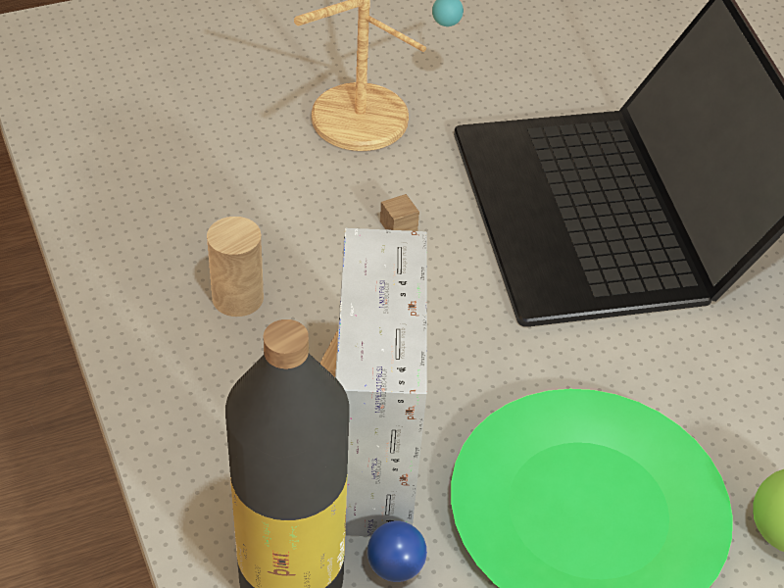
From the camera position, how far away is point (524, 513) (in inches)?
44.43

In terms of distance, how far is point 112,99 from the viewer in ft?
4.886

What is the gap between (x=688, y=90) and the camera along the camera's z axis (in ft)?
4.600

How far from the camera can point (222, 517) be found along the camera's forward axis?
111.6cm

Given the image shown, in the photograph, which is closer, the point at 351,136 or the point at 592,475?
the point at 592,475

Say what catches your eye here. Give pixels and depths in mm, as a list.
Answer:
- cylinder [235, 266]: 1219 mm
- bottle [288, 465]: 886 mm

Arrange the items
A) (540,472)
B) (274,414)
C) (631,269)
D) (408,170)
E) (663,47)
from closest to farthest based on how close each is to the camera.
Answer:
(274,414) < (540,472) < (631,269) < (408,170) < (663,47)

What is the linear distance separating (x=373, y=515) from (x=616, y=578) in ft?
0.700

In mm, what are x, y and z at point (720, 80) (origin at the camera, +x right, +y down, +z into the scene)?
(349, -226, 1361)

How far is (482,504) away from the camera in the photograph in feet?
3.688

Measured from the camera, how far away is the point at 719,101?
1.355m

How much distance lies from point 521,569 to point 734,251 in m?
0.416

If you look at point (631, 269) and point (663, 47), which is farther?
point (663, 47)

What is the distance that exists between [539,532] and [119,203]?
0.580 meters

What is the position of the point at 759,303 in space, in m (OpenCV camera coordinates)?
(0.378, 0.010, 1.318)

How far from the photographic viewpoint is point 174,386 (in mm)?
1210

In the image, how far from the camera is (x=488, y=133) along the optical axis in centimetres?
146.0

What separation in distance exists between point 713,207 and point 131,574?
3.084ft
